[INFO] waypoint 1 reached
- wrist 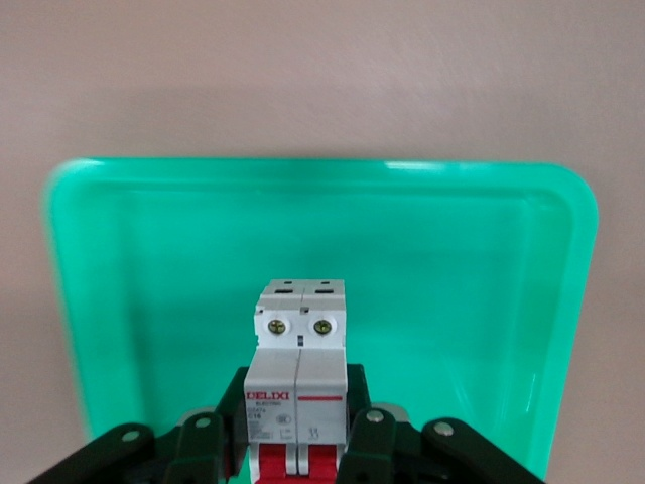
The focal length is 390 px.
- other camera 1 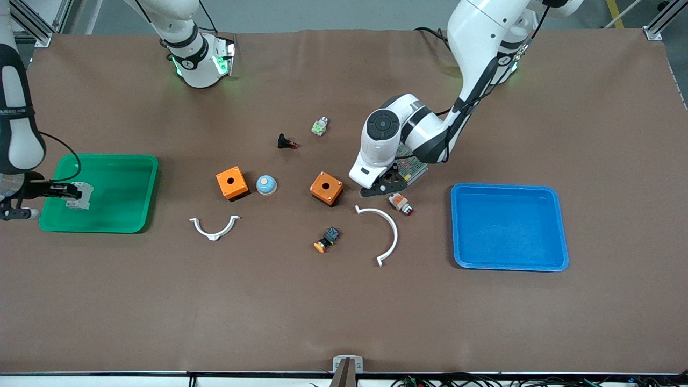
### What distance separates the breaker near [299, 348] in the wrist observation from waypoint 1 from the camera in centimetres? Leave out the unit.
15.2

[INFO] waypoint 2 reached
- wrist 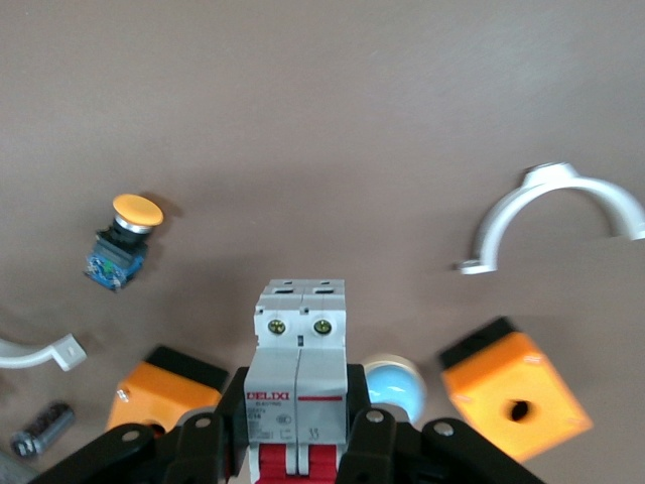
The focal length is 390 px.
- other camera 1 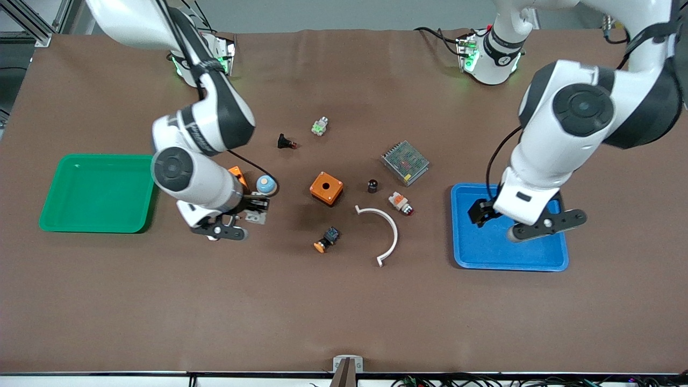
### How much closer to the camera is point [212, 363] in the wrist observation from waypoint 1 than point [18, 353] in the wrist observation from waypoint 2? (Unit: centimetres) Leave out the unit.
8.7

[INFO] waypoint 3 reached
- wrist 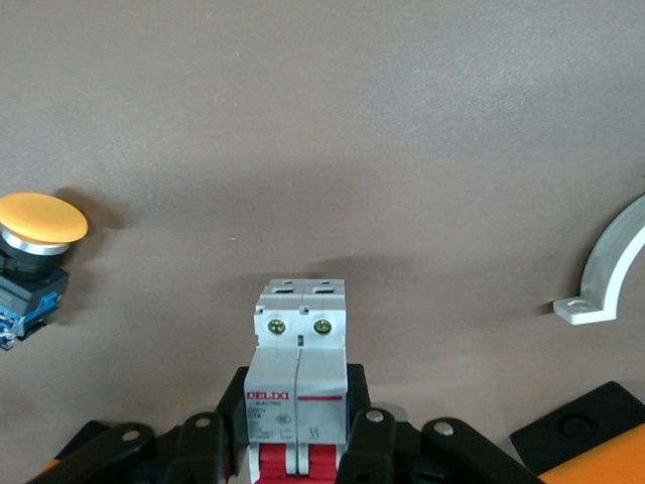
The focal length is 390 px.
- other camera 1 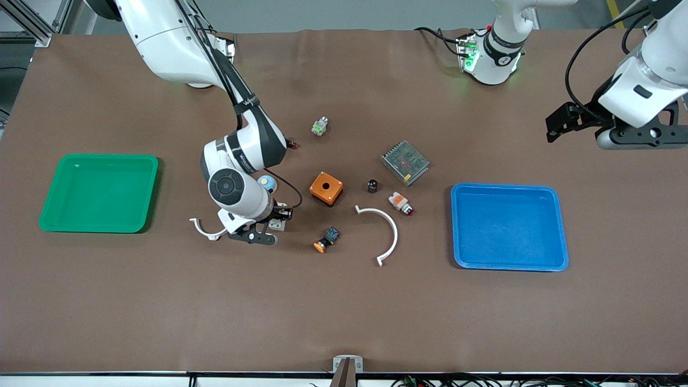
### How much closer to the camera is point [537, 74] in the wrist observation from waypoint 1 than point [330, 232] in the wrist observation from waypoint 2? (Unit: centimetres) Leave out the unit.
10.6

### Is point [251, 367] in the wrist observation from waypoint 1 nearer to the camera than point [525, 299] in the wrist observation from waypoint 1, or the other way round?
point [251, 367] in the wrist observation from waypoint 1

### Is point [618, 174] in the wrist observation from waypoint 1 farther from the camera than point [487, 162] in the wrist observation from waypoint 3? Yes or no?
Yes

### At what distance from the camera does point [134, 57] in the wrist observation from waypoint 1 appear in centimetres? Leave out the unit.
23.8

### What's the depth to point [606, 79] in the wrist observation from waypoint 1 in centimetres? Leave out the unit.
22.7

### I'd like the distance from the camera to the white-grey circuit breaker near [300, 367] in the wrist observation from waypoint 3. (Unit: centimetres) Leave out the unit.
13.9

